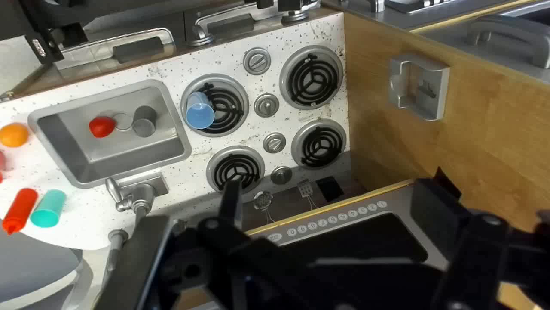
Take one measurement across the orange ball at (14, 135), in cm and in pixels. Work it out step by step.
True span ~ 4.1 cm
Endpoints: (14, 123), (14, 147)
Apparent span = 147 - 123 = 24 px
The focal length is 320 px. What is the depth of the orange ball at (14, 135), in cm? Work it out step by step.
Distance = focal length * true span / apparent span = 320 * 4.1 / 24 = 54.7 cm
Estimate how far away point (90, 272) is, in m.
0.905
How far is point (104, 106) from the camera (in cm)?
64.1
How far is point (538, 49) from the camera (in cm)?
30.3
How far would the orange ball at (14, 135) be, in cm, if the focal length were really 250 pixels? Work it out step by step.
Distance = focal length * true span / apparent span = 250 * 4.1 / 24 = 42.7 cm
